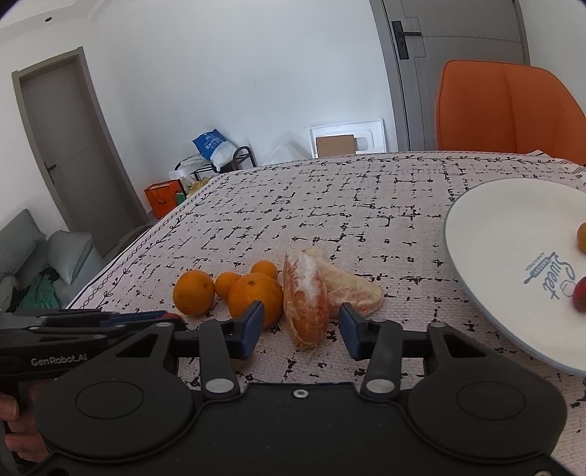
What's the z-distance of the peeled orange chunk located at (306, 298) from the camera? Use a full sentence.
Relative to the camera, the peeled orange chunk located at (306, 298) sits at a depth of 16.0 centimetres.
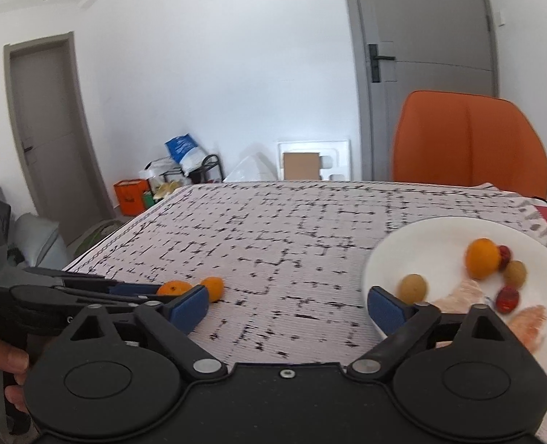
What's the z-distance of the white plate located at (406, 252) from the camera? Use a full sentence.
Relative to the camera, the white plate located at (406, 252) sits at a depth of 23.0 centimetres.
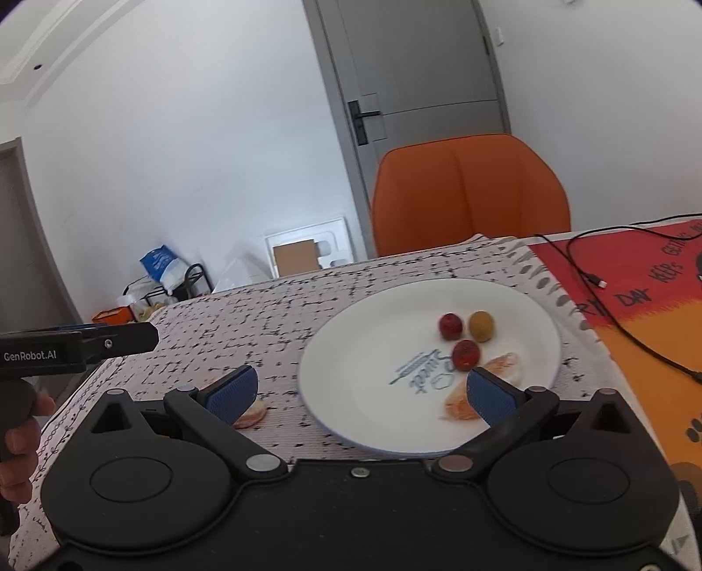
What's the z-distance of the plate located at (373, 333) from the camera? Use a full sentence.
Relative to the camera, the plate located at (373, 333) sits at a depth of 31.3 centimetres.
